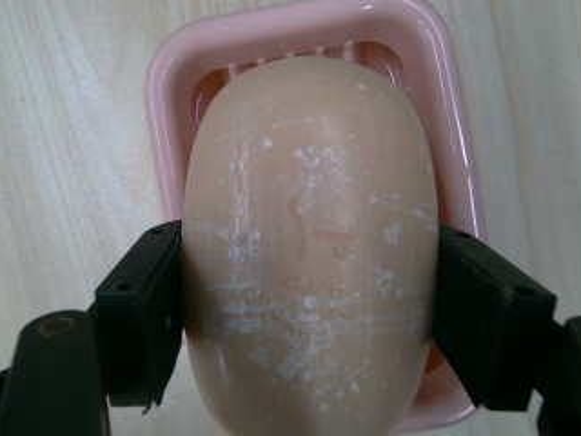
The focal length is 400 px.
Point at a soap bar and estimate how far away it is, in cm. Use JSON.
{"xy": [311, 237], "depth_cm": 7.0}
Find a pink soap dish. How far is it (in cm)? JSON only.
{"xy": [382, 33], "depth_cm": 10.8}
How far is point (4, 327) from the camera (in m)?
0.14
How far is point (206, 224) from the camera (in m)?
0.07
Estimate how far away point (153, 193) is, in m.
0.14
